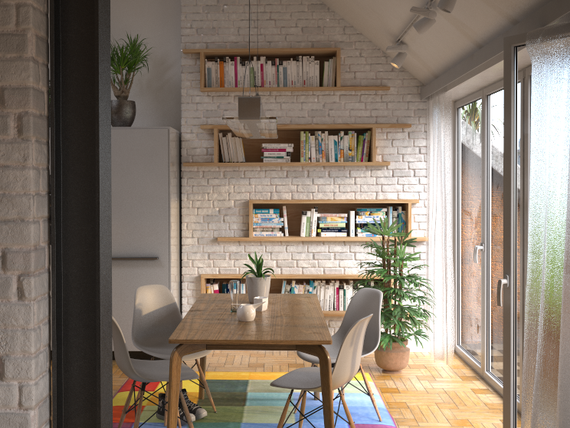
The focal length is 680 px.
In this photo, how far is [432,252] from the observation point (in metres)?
5.77

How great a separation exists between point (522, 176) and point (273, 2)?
11.3ft

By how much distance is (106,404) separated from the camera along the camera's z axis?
1940mm

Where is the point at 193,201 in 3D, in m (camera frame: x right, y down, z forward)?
(-0.84, -0.12, 6.19)

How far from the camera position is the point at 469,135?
5.81 metres

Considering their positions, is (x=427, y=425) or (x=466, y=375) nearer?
(x=427, y=425)

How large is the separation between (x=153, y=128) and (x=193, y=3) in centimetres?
131

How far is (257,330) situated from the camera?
354cm

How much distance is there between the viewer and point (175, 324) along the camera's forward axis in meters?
4.71

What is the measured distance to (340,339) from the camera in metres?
4.62

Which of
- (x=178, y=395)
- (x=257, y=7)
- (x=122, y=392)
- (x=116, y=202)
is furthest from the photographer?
(x=257, y=7)

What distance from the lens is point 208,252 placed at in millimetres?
6221

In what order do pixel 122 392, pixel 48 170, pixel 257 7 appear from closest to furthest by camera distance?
pixel 48 170, pixel 122 392, pixel 257 7

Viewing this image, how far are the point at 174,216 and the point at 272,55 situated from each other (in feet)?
5.78

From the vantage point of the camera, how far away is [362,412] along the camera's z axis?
4.52 m

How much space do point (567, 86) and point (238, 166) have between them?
3.47 m

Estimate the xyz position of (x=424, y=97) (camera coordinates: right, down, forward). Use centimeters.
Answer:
(121, -101, 597)

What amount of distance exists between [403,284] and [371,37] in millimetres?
2249

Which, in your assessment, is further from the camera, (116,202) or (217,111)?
(217,111)

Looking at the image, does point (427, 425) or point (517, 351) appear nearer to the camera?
point (517, 351)

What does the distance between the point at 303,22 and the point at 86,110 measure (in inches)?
178

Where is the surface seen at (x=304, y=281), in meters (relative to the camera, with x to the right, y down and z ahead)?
(0.18, 0.63, 6.36)

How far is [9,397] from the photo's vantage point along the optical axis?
1777mm
